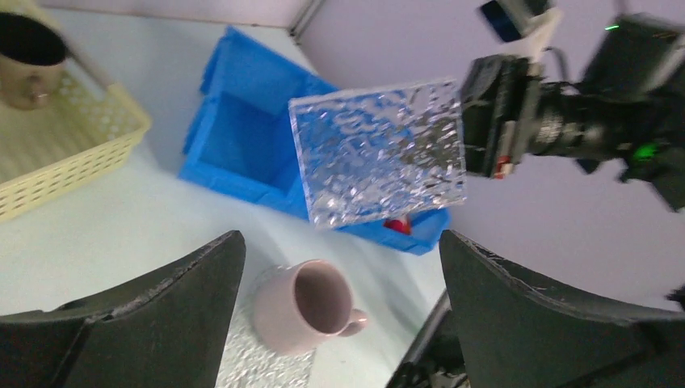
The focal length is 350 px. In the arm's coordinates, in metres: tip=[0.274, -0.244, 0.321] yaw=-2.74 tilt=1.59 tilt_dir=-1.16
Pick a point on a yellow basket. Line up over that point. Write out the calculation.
Yellow basket: at (69, 141)
Where the gripper would land: (150, 381)
Gap right in the image: about -0.171 m
Gap up in the image: about 0.226 m
Image right, in the arm's axes = (cos(yaw), sin(yaw)) = (cos(-2.74), sin(-2.74)) = (-0.920, -0.391)
Image up, in the arm's axes = (-sin(yaw), cos(yaw)) = (0.391, -0.920)
Move = gap right * image right + gap up * image up = -0.171 * (-0.920, -0.391) + 0.226 * (0.391, -0.920) = (0.246, -0.141) m
Target = tip + move = (0.274, -0.244) + (0.246, -0.141) = (0.520, -0.385) m
Length of the move = sqrt(0.246^2 + (-0.141)^2) = 0.284 m
Lined up to begin with (within 0.02 m)? 0.284 >= 0.02, so no
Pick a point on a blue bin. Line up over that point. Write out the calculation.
Blue bin: at (241, 162)
Where the gripper would land: (150, 381)
Gap right in the image: about 0.025 m
Gap up in the image: about 0.314 m
Image right, in the arm's axes = (cos(yaw), sin(yaw)) = (cos(-2.74), sin(-2.74)) = (-0.920, -0.391)
Image up, in the arm's axes = (-sin(yaw), cos(yaw)) = (0.391, -0.920)
Move = gap right * image right + gap up * image up = 0.025 * (-0.920, -0.391) + 0.314 * (0.391, -0.920) = (0.100, -0.299) m
Target = tip + move = (0.274, -0.244) + (0.100, -0.299) = (0.374, -0.543) m
Length of the move = sqrt(0.100^2 + (-0.299)^2) = 0.315 m
Lined up to begin with (within 0.02 m)? 0.315 >= 0.02, so no
